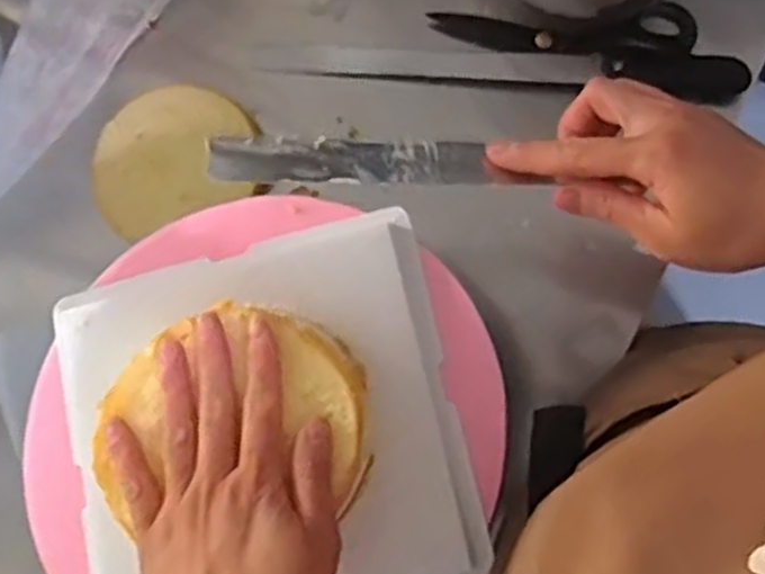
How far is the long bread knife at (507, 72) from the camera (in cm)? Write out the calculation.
Edge pixels: (264, 50), (750, 84)
Physical size across the line of sight ≈ 39.4 cm
Size in the image = sqrt((750 - 264)^2 + (84 - 50)^2) = 487 px
Focal length ≈ 890 px
Distance = focal length * physical size / size in the image = 890 * 39.4 / 487 = 72.0 cm
